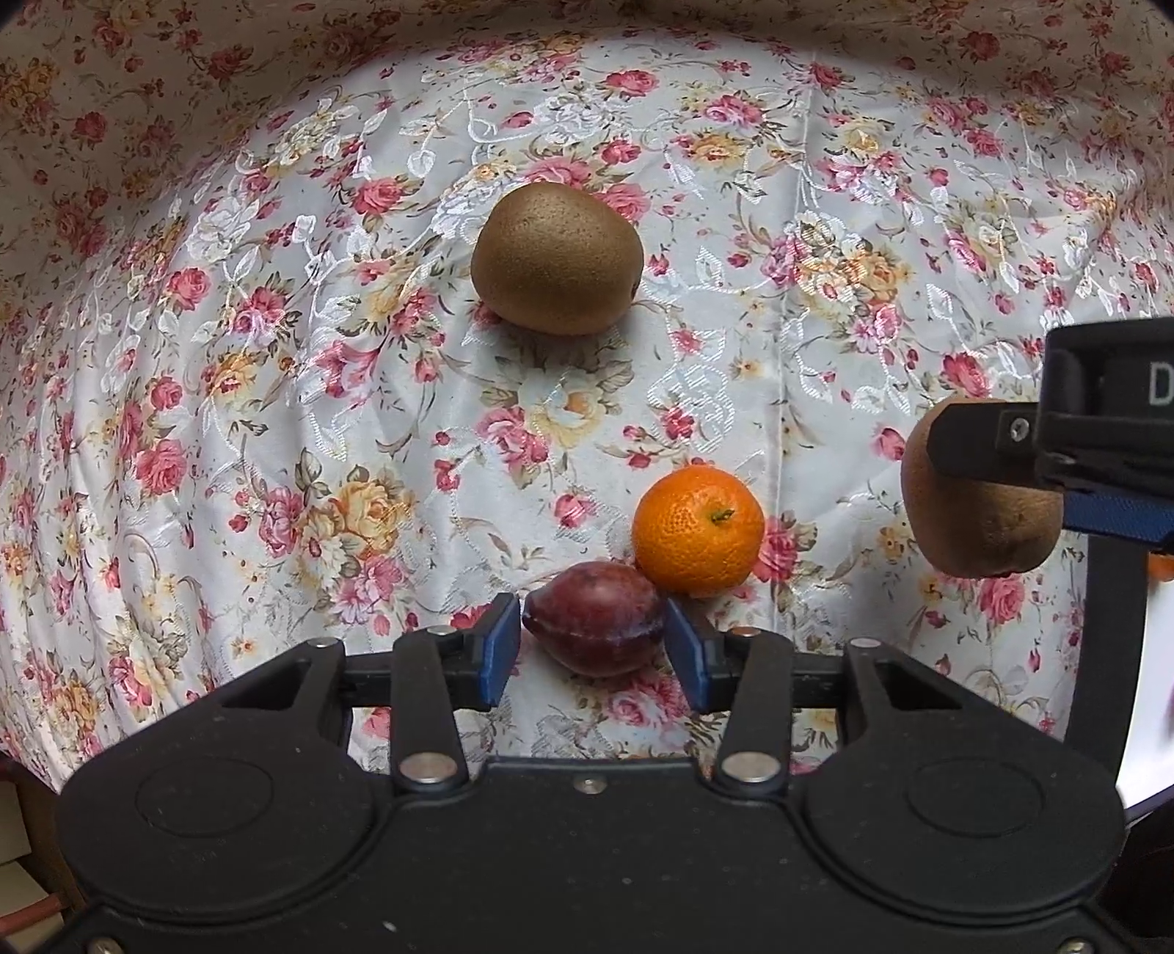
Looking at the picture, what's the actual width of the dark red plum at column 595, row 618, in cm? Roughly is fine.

4 centimetres

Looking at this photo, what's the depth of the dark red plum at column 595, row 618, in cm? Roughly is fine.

14 centimetres

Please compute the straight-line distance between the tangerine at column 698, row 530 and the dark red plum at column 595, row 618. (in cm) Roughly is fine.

4 centimetres

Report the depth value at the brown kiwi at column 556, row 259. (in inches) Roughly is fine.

6 inches

